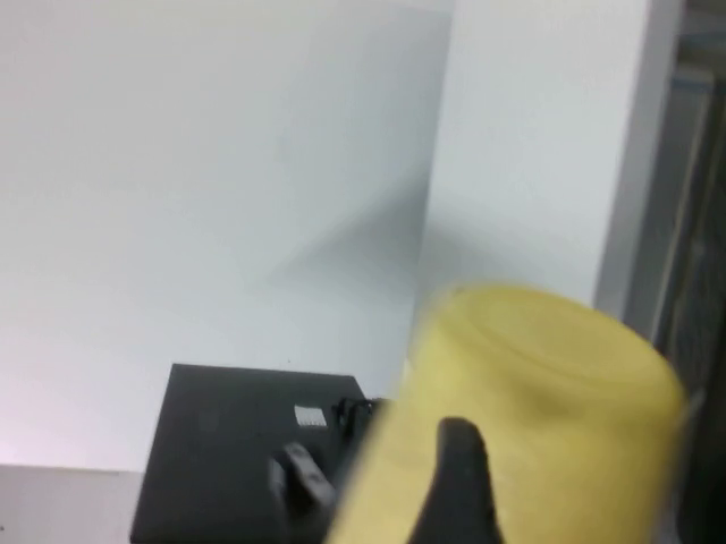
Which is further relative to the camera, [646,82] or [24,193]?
[24,193]

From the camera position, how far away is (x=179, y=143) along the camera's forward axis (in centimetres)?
107.1

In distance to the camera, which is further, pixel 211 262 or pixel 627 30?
pixel 211 262

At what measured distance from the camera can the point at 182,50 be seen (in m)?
1.032

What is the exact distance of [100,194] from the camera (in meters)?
1.069

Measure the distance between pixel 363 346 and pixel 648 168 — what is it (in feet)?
2.291

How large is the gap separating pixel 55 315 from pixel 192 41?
0.486 metres

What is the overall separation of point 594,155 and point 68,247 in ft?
2.618

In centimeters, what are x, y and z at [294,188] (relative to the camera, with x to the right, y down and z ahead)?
(-10.2, -15.6, 113.6)

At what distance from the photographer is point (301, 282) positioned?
118.8cm

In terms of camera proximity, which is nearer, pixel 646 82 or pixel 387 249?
pixel 646 82

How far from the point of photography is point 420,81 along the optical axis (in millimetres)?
1141

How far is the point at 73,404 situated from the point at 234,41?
65.2 centimetres

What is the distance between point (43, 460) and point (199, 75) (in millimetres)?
700

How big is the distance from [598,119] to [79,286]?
81.7cm

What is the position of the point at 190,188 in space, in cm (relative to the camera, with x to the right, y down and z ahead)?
(-26.4, -15.0, 109.4)

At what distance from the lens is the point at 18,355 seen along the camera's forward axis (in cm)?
112.1

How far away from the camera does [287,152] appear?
1115 millimetres

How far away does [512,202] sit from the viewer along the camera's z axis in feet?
2.875

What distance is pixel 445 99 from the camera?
115.7 cm

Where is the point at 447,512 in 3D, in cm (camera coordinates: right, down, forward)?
(1.2, 2.9, 8.7)
